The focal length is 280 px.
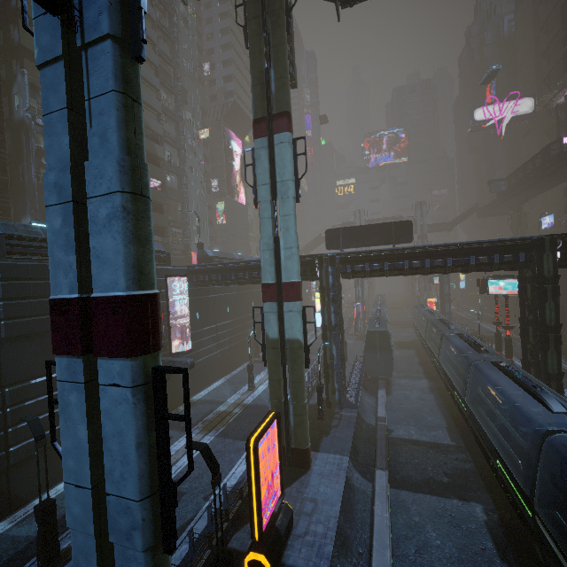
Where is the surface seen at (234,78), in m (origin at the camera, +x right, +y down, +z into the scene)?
(-9.51, -39.68, 54.84)

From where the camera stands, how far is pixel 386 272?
2066 centimetres

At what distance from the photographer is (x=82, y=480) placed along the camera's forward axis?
5398 mm

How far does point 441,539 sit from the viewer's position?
39.5 feet

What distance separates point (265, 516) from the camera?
1081cm

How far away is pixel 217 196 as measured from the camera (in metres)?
56.0

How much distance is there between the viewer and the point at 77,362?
5.35 meters

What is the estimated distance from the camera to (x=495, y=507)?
1355 cm

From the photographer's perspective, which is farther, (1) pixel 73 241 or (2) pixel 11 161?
(2) pixel 11 161

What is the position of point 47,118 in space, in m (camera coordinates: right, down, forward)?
(-4.56, -3.19, 5.48)

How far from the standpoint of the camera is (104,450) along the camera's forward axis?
5184mm

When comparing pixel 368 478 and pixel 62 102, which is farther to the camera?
pixel 368 478

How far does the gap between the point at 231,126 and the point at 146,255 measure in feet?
205

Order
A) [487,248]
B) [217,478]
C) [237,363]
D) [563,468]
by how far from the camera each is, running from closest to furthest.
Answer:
[217,478] → [563,468] → [487,248] → [237,363]

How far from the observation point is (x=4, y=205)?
23750 mm

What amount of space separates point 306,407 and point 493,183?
5984 centimetres

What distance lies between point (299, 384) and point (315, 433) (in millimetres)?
5916

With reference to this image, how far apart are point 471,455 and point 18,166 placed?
40.7 meters

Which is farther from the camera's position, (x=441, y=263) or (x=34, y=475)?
(x=441, y=263)

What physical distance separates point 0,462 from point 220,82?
63.2 metres

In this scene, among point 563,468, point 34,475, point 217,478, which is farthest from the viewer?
point 34,475

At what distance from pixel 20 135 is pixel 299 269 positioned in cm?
2753

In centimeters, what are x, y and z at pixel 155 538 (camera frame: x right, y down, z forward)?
(-231, 459, 511)
